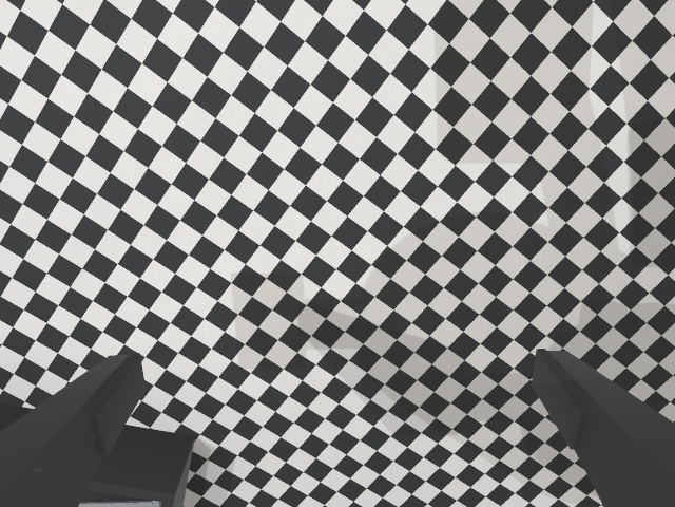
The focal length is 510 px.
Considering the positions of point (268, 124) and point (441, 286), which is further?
point (441, 286)

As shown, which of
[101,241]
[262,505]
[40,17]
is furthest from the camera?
[262,505]

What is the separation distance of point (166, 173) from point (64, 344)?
7.3 centimetres

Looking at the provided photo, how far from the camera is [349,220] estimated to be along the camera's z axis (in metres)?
0.17

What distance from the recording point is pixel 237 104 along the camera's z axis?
153 millimetres

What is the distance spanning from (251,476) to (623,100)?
18.7 cm

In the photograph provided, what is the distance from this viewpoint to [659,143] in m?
0.16

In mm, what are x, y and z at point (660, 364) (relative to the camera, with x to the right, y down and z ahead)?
(120, 41, 189)

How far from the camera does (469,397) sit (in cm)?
19.1

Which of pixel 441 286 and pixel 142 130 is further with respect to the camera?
pixel 441 286

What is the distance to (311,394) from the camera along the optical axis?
0.19 m

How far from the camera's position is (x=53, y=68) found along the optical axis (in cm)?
14.8

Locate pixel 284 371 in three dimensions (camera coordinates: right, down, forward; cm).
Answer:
(-1.9, 4.3, 18.5)

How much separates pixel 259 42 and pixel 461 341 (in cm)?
12.0

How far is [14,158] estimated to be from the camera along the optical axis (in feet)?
0.51

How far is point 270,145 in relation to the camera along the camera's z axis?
0.16m

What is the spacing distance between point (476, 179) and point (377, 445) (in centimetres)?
10.8
